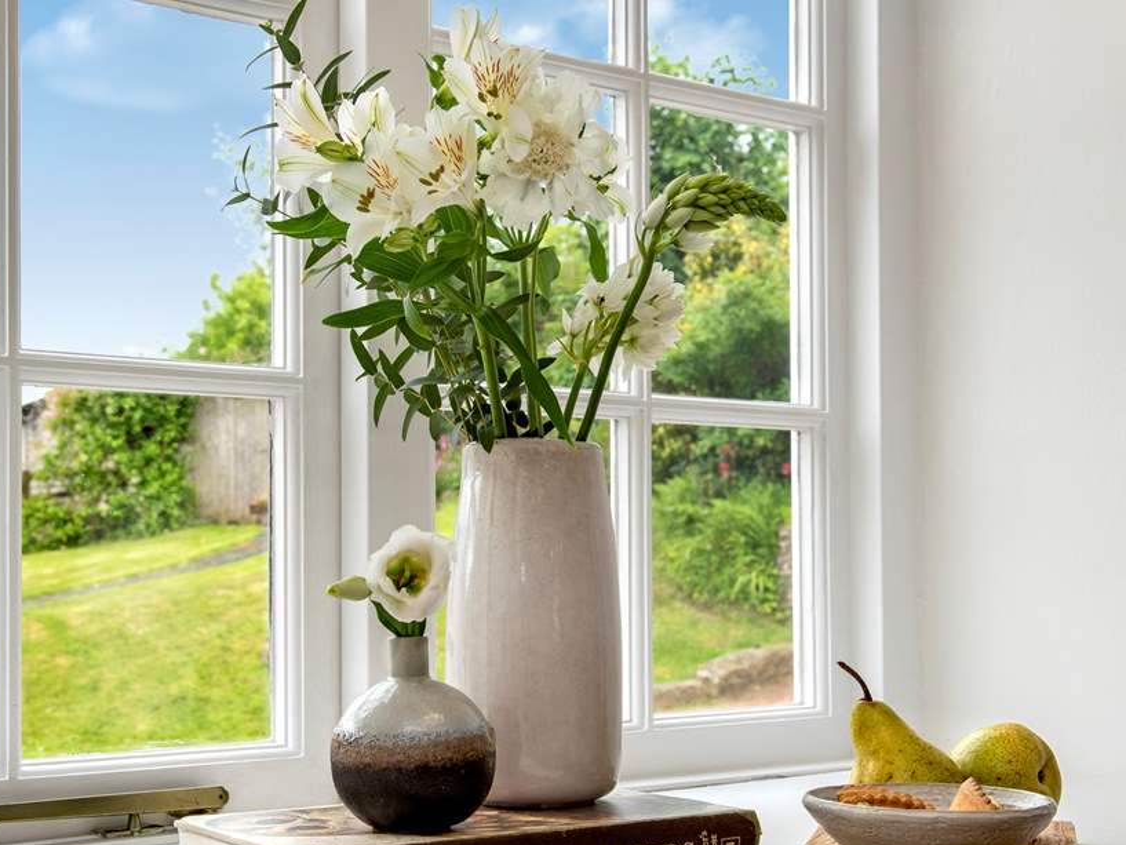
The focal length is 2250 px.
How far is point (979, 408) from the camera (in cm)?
168.7
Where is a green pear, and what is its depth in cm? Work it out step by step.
Location: (892, 746)
Endpoints: (838, 665), (957, 783)
Size in pixels = sqrt((957 - 838)**2 + (783 - 665)**2) = 168 px
Real size ~ 9.6 cm
Distance = focal length * real size / size in pixels = 2250 * 9.6 / 168 = 128.6 cm
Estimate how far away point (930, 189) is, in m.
1.741
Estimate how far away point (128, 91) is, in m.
1.475
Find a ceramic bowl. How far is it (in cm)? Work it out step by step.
Location: (932, 834)
Endpoints: (809, 813), (1038, 834)
Size in pixels = sqrt((1038 - 809)**2 + (834 - 813)**2) = 230 px
Real size ~ 11.5 cm
Distance = focal length * real size / size in pixels = 2250 * 11.5 / 230 = 112.5 cm
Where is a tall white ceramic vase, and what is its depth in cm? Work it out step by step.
Location: (540, 618)
Endpoints: (524, 439), (553, 805)
Size in pixels = sqrt((553 - 524)**2 + (805 - 439)**2) = 367 px
Real size ~ 20.3 cm
Distance = focal length * real size / size in pixels = 2250 * 20.3 / 367 = 124.5 cm
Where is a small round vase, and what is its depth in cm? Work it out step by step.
Location: (411, 750)
Endpoints: (408, 637), (415, 833)
Size in pixels = sqrt((415 - 408)**2 + (833 - 637)**2) = 196 px
Real size ~ 9.9 cm
Distance = focal length * real size / size in pixels = 2250 * 9.9 / 196 = 113.6 cm
